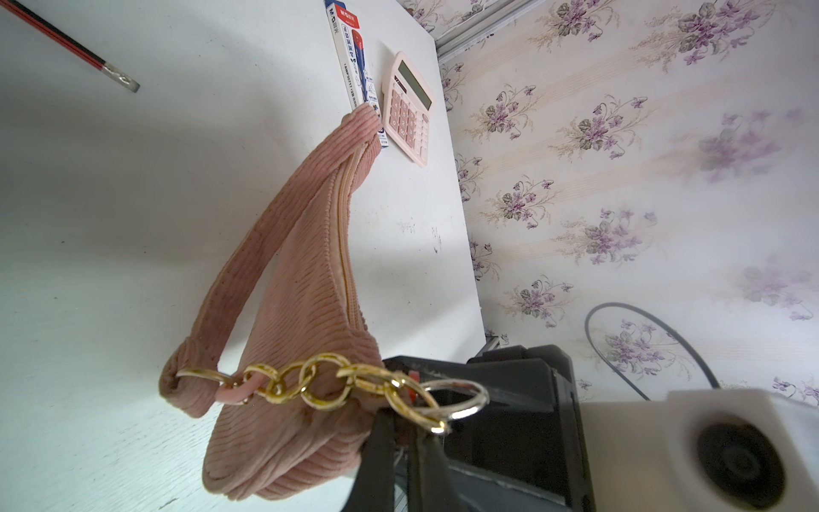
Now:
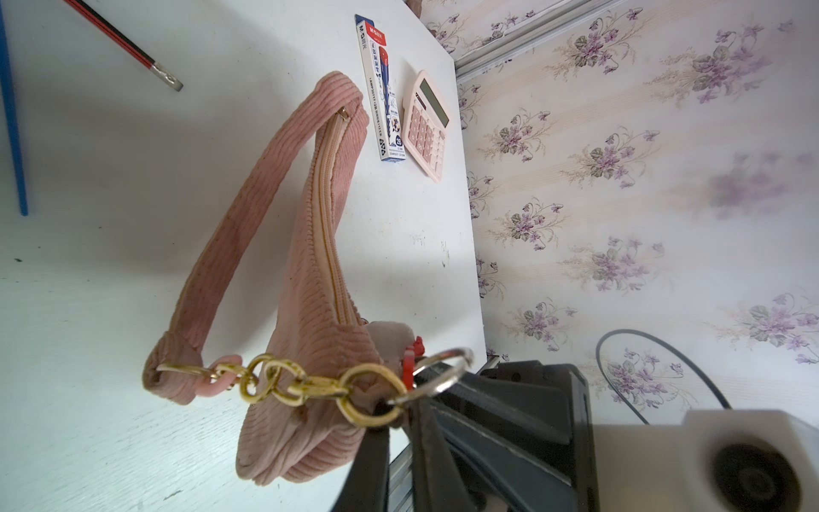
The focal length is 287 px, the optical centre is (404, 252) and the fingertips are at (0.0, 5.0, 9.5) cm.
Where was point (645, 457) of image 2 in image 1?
[628, 433]
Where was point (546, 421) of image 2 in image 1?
[531, 396]
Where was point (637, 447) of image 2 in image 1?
[623, 426]
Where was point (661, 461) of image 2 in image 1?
[644, 436]
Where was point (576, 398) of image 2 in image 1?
[559, 380]
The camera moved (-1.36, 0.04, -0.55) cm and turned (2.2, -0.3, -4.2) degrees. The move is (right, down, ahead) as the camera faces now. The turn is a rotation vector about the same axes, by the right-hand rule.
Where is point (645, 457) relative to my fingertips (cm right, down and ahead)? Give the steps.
Match in image 1: (628, 433)
Lens distortion: small
Corrected for the turn = (628, 433) rotated by (-2.2, 0.3, 4.2) degrees = (622, 466)
Shift in x = 622 - 645 = -23 px
Pixels from centre = 622 - 404 = 218 px
Depth = (focal length * move right - pixels from centre * move ahead) / shift = (287 * (-1.36) - 218 * (-0.55)) / (-23) = (-390.32 - (-119.9)) / (-23) = -270.42 / (-23) = 11.8 cm
Right of the camera ≈ 9.9 cm
Down from the camera ≈ 7.9 cm
From the fingertips = (right, down, depth) - fingertips = (9.9, 7.9, 11.8) - (0.0, 5.0, 9.5) = (9.9, 2.9, 2.3) cm
Between the fingers? no
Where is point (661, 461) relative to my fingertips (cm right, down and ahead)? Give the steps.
Match in image 1: (644, 436)
Lens distortion: small
Corrected for the turn = (644, 436) rotated by (-2.2, 0.3, 4.2) degrees = (638, 471)
Shift in x = 638 - 661 = -23 px
Pixels from centre = 638 - 404 = 234 px
Depth = (focal length * move right - pixels from centre * move ahead) / shift = (287 * (-1.36) - 234 * (-0.55)) / (-23) = (-390.32 - (-128.7)) / (-23) = -261.62 / (-23) = 11.4 cm
Right of the camera ≈ 10.2 cm
Down from the camera ≈ 7.8 cm
From the fingertips = (right, down, depth) - fingertips = (10.2, 7.8, 11.4) - (0.0, 5.0, 9.5) = (10.2, 2.8, 1.9) cm
Between the fingers? no
